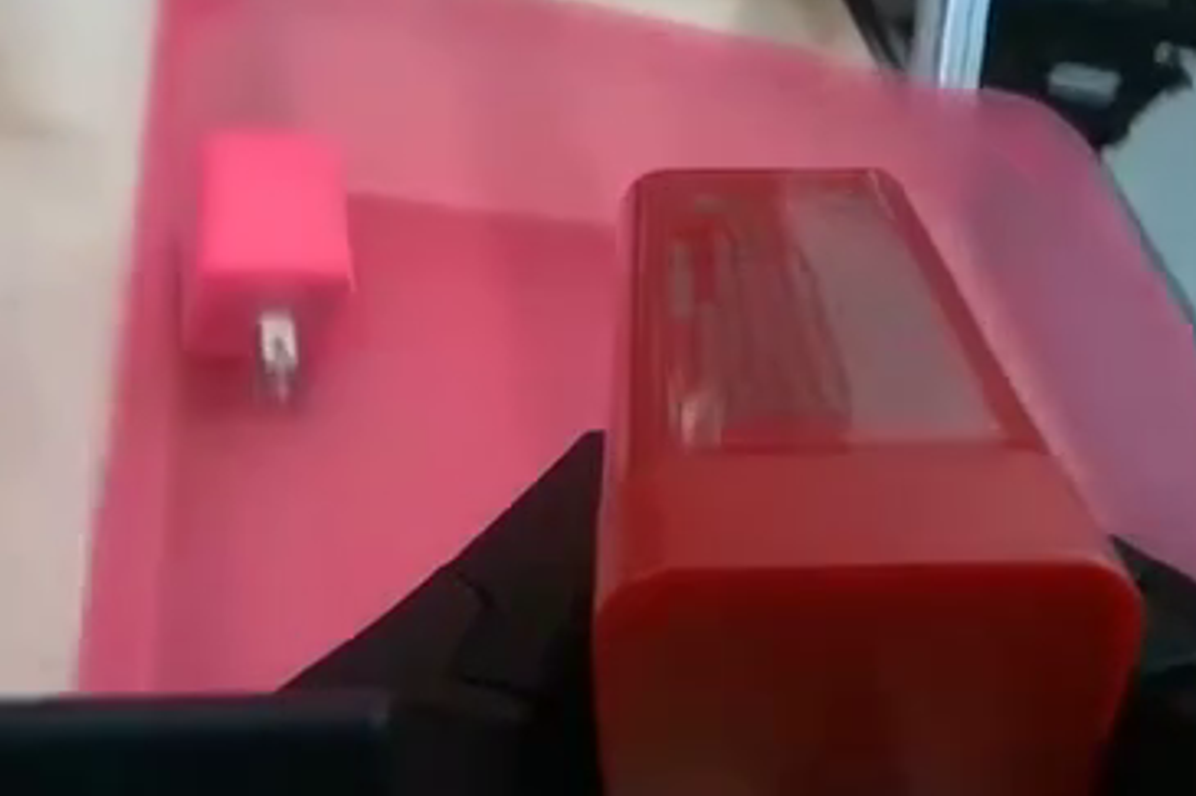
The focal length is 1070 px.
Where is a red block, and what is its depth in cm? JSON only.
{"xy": [270, 266], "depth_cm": 22.0}
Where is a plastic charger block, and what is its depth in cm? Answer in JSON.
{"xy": [869, 607], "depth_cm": 5.8}
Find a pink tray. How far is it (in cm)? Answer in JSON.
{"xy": [496, 99], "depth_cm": 27.5}
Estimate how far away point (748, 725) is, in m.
0.061
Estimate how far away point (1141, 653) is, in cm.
6.2
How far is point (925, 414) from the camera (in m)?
0.071
